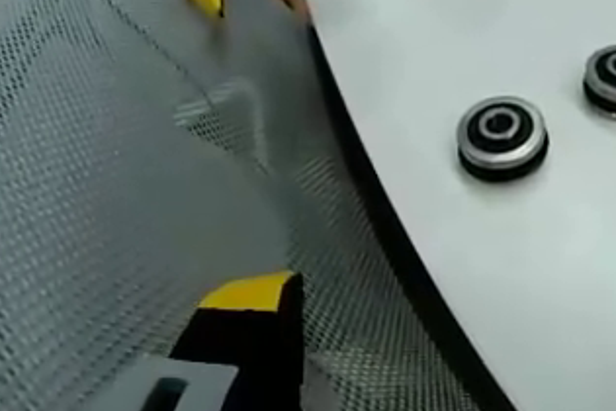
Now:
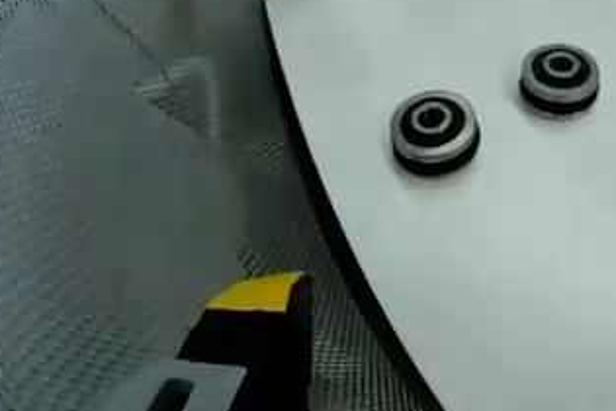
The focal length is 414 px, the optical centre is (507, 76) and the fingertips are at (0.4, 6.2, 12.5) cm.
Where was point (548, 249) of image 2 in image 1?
out of view
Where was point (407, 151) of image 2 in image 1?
[476, 158]
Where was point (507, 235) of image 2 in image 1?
[582, 238]
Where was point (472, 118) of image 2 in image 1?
[540, 122]
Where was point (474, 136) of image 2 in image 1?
[543, 139]
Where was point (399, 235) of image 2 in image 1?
[471, 242]
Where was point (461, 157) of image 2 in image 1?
[531, 161]
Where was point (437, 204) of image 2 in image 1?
[508, 209]
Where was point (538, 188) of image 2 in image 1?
[610, 189]
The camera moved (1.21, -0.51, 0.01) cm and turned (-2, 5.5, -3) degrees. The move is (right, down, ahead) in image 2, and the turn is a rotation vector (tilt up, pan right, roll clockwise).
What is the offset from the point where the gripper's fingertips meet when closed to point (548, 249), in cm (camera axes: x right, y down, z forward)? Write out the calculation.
In image 1: out of view, so can't triangulate
Depth by eye ≈ 16.7 cm
Right of the camera ≈ 1.8 cm
Down from the camera ≈ 7.4 cm
Offset = (right, down, depth) - fingertips = (1.8, 7.4, 16.7) - (0.4, 6.2, 12.5) = (1.4, 1.2, 4.2) cm
Between the fingers? no
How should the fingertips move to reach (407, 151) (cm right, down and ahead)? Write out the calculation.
In image 1: (476, 158)
Lens distortion: too large to triangulate
Depth by eye ≈ 18.5 cm
Right of the camera ≈ -4.6 cm
Down from the camera ≈ 3.5 cm
Offset = (right, down, depth) - fingertips = (-4.6, 3.5, 18.5) - (0.4, 6.2, 12.5) = (-5.0, -2.7, 6.0) cm
Between the fingers? no
